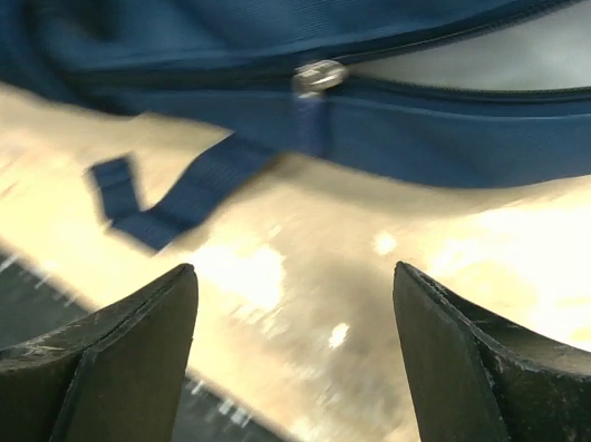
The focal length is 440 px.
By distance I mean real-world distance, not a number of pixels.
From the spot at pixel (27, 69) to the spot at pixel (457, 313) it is 0.182 metres.
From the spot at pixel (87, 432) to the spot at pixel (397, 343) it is 0.161 metres.
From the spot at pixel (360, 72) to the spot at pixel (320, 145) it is 0.033 metres.
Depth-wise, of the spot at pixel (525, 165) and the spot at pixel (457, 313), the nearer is the spot at pixel (457, 313).
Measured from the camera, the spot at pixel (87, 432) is 0.072 metres away.
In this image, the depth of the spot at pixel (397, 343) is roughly 0.208 metres.
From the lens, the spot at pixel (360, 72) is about 0.151 metres away.
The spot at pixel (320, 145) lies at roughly 0.174 metres from the camera.
